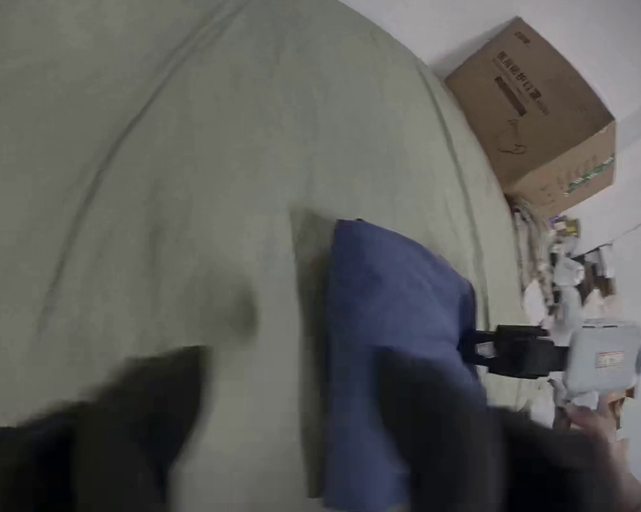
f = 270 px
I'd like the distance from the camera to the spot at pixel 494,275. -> 43.2 cm
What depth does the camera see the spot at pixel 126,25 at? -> 15.1 cm
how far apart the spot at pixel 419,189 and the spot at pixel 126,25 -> 39.9 cm
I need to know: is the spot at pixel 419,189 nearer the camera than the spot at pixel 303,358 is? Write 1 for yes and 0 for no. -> 0
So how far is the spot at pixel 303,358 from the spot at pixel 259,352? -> 3.1 cm
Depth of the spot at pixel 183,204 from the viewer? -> 14.8 cm
